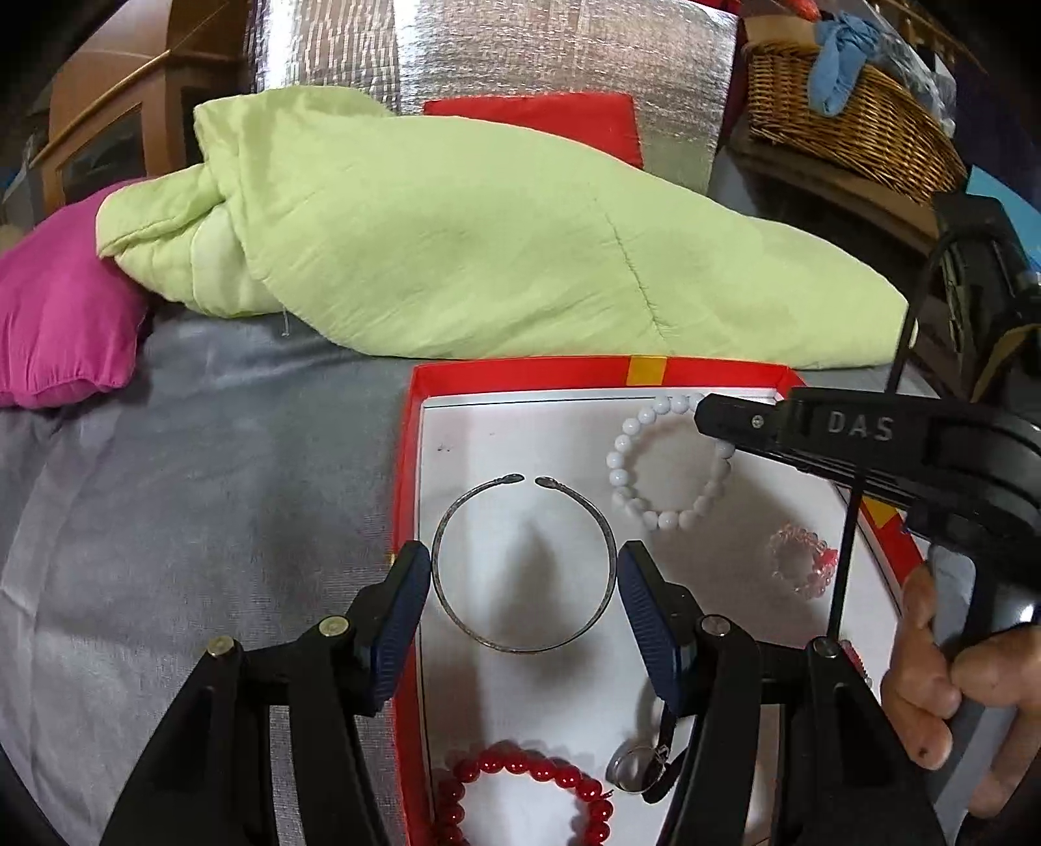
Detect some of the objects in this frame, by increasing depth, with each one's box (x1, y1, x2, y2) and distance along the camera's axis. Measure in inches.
red and white tray: [394, 357, 921, 846]; 6.5 in
light green blanket: [97, 87, 905, 367]; 8.2 in
red cushion: [424, 92, 643, 169]; 22.3 in

